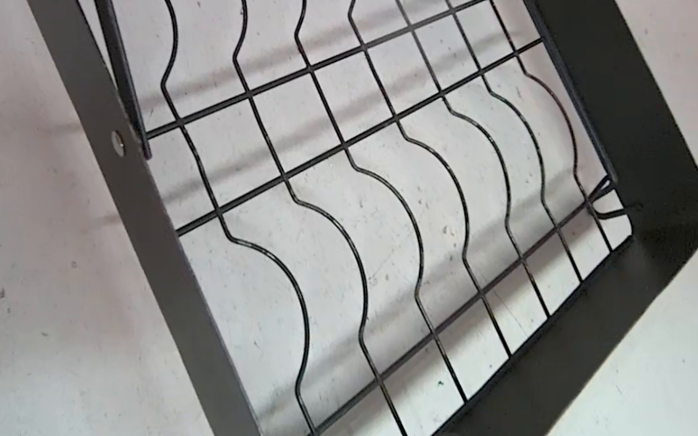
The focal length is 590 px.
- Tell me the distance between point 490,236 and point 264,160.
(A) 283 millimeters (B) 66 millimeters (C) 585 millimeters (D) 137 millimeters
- D
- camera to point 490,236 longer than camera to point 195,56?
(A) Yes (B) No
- A
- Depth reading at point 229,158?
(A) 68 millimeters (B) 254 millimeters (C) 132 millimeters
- B
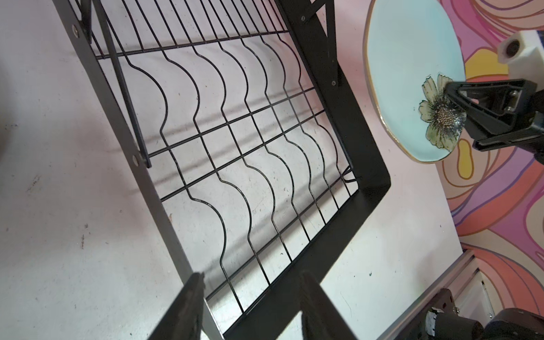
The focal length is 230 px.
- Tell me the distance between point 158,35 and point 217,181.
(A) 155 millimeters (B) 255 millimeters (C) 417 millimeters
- A
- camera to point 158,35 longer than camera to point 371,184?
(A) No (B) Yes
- A
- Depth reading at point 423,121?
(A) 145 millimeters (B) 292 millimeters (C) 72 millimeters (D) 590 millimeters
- B
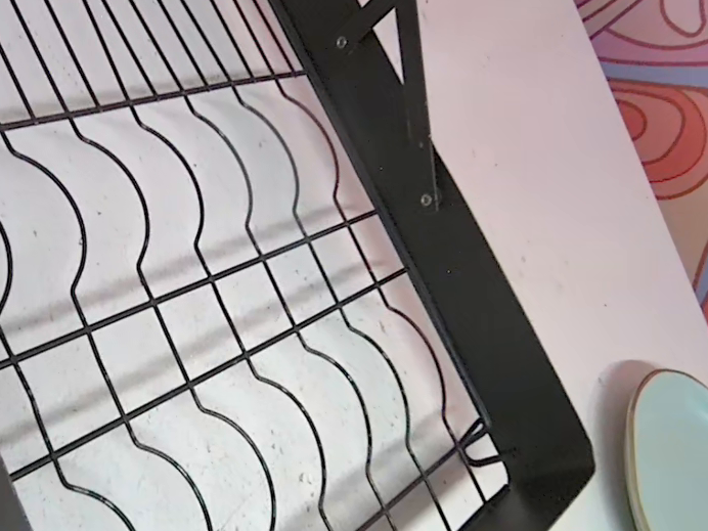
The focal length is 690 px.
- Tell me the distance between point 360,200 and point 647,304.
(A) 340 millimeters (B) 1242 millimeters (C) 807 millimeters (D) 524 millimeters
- A
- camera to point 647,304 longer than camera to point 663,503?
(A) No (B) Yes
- B
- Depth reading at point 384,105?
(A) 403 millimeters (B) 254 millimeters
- A
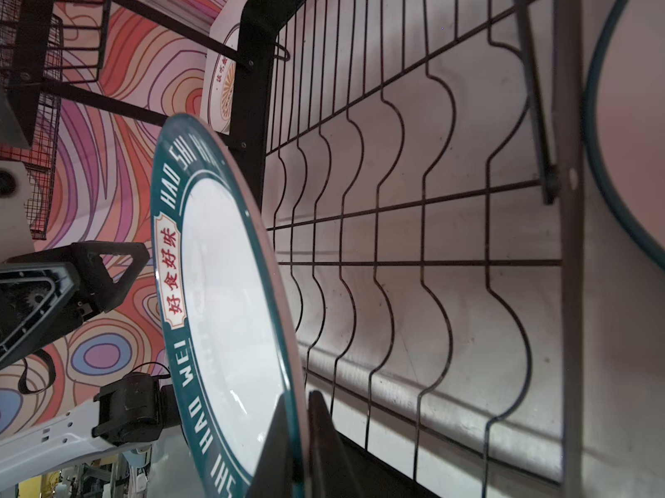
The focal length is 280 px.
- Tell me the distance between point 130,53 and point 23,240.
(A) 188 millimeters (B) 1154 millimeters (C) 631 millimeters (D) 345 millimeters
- C
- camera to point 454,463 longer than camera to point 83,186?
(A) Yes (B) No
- B
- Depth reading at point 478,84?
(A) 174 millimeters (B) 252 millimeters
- A
